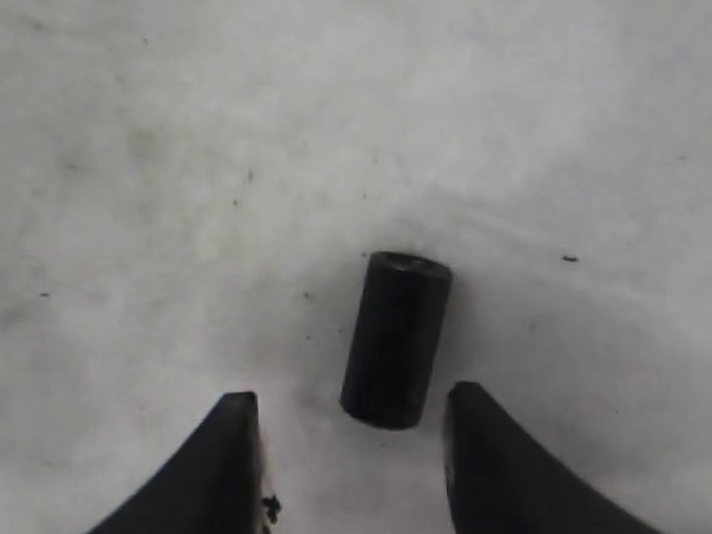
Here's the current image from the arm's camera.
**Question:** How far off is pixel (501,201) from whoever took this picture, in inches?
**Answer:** 5.4in, roughly.

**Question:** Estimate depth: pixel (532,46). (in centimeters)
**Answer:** That's 13.0cm.

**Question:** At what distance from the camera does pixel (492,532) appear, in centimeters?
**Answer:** 9.0cm from the camera.

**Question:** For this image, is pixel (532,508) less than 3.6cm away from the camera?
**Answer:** no

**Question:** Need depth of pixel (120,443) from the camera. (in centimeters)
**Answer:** I'd estimate 14.8cm.

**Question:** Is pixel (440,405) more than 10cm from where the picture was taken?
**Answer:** yes

